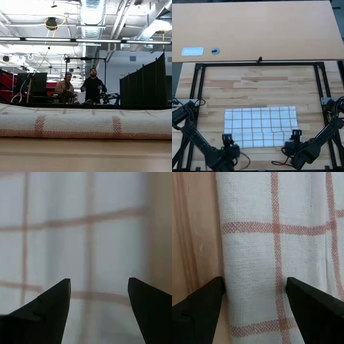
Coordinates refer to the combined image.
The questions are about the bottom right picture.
How far above or below the gripper's pointing line is the folded strip at (x=281, y=229) in the wrist camera image? Round it.

Nudge it 4 centimetres up.

How far back from the lens is the folded strip at (x=281, y=229)? Round it.

11 centimetres, roughly.

